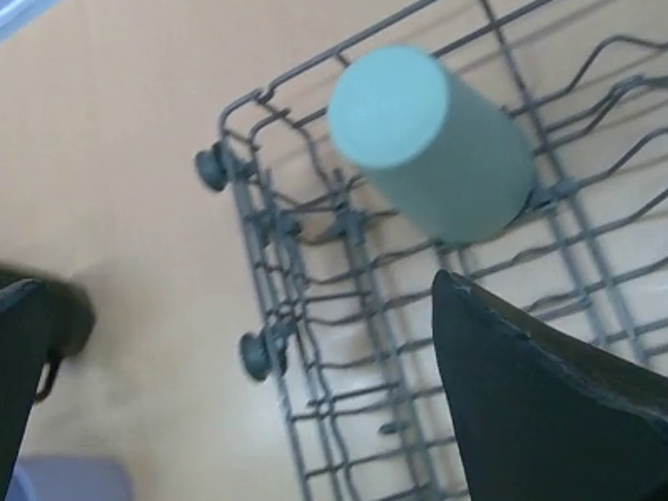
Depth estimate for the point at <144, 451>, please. 495mm
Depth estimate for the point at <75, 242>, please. 559mm
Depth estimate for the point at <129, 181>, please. 544mm
